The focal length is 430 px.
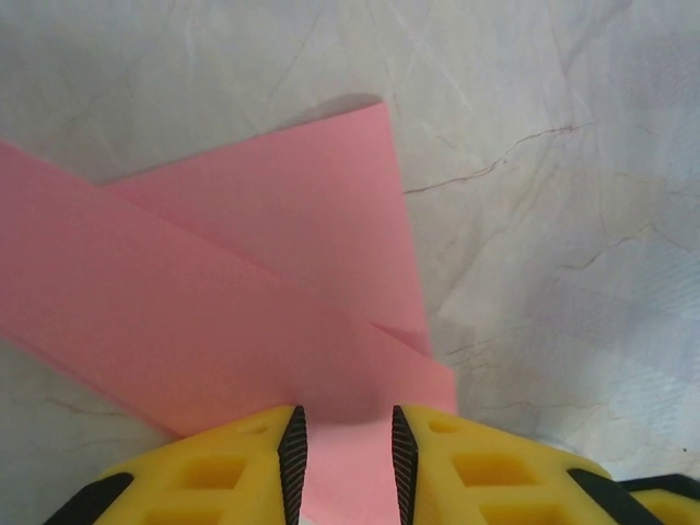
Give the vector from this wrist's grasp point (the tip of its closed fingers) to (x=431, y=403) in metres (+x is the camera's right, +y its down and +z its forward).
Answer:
(0.024, 0.004, 0.027)

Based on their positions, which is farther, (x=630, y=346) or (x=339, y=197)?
(x=630, y=346)

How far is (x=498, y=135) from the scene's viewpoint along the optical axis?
108mm

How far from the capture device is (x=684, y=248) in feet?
0.685

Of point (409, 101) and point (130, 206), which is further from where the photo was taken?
point (409, 101)

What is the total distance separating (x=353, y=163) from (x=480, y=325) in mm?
67

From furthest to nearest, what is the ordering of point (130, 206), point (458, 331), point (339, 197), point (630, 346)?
point (630, 346) > point (458, 331) > point (339, 197) > point (130, 206)

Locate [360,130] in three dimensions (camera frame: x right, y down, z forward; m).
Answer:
(0.003, -0.026, 0.084)

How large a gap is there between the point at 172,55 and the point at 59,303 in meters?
0.040

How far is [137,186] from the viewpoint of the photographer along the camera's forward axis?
6.4 centimetres

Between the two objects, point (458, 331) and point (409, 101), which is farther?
point (458, 331)

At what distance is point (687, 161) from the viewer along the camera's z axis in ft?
0.600

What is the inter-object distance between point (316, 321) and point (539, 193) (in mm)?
79

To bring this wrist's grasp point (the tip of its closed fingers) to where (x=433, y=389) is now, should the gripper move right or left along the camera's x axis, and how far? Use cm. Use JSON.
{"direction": "right", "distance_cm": 2.4}

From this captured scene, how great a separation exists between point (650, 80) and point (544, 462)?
0.473 ft

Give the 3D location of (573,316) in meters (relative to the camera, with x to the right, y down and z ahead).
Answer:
(0.085, 0.020, 0.159)

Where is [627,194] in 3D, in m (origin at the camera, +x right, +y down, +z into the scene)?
(0.105, -0.026, 0.158)

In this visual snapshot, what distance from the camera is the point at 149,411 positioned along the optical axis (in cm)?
7.4

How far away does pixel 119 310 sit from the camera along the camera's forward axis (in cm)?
6.7

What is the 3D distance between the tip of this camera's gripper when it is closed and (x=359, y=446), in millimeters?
17

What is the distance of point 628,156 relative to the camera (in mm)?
150

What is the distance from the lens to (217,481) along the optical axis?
0.236 ft

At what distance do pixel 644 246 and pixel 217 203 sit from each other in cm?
18.4

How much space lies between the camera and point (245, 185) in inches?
2.89

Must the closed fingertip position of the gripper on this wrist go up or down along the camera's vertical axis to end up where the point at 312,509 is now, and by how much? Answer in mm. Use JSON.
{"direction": "down", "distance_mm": 24}

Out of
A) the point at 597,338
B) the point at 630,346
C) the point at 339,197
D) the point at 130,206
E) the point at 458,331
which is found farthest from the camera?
the point at 630,346

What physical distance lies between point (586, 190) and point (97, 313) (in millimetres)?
143
